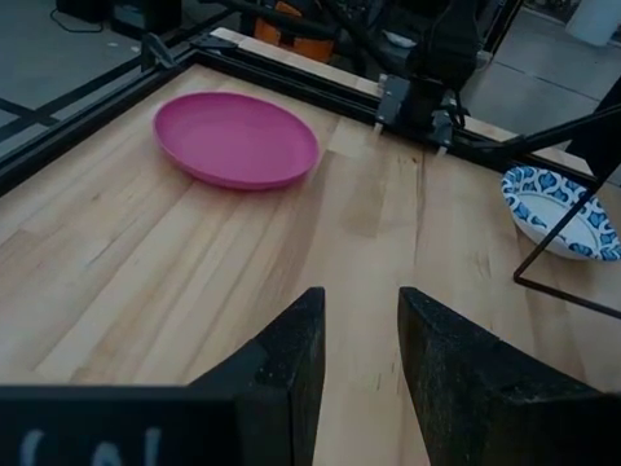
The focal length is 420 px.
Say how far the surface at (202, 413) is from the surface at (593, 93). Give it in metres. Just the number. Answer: 5.36
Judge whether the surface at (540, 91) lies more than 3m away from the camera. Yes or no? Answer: Yes.
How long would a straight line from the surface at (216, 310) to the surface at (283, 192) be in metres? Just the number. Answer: 0.18
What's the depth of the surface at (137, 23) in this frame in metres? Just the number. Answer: 2.64
